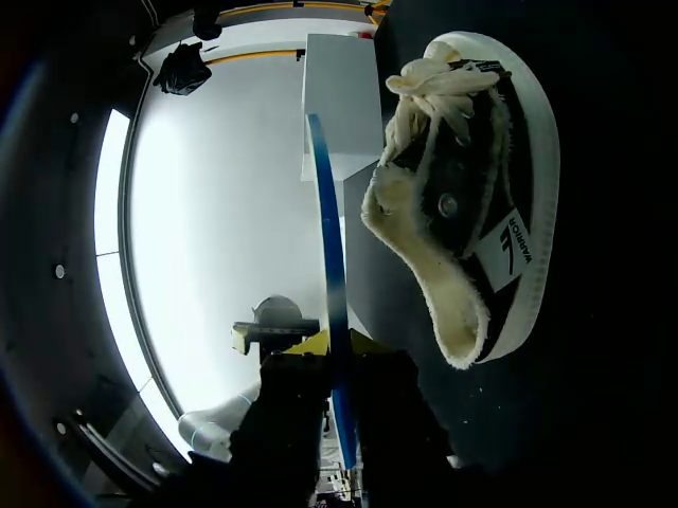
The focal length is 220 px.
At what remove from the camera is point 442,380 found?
21.7 cm

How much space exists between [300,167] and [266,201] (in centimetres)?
32.8

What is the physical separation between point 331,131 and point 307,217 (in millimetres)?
1169

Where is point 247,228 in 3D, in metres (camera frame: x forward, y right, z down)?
(1.425, -0.646, -0.165)

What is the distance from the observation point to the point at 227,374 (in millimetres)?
1464

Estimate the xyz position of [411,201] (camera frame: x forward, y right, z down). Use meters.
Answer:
(0.089, 0.029, -0.021)

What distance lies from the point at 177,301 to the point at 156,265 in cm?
33.9

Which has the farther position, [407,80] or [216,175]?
[216,175]

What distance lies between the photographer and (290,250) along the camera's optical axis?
1.50 m

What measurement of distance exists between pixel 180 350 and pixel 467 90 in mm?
2127

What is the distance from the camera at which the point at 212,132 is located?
1.28 m

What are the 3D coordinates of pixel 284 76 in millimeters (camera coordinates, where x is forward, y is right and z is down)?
(1309, -453, -1380)

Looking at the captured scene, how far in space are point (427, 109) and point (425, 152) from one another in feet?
0.12

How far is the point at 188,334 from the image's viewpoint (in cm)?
138.9

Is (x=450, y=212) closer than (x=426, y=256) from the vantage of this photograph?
Yes

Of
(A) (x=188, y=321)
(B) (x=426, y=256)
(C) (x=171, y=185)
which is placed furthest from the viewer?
(A) (x=188, y=321)

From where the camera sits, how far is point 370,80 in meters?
0.33

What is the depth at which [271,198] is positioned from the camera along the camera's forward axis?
56.39 inches

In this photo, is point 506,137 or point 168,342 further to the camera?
point 168,342

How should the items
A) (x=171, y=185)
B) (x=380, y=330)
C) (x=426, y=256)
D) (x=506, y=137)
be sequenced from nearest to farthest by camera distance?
(x=506, y=137), (x=426, y=256), (x=380, y=330), (x=171, y=185)

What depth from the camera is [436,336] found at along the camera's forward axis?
16.0 cm

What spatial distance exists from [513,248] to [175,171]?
6.172 feet

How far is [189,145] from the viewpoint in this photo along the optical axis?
4.106 ft
